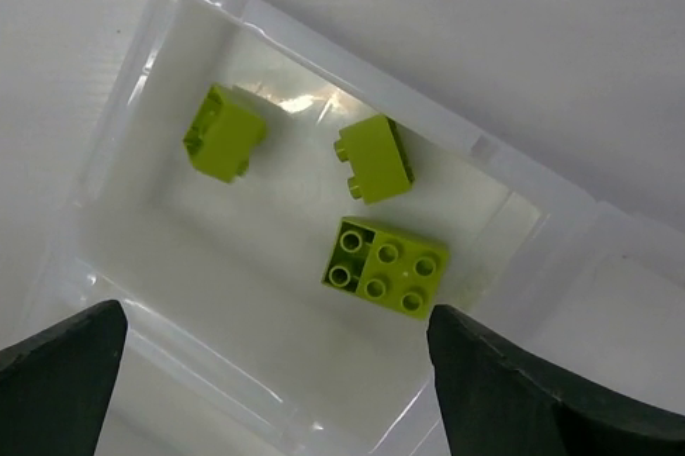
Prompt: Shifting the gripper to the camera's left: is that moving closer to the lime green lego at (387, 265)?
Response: no

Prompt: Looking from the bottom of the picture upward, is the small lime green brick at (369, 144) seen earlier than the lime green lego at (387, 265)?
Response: no

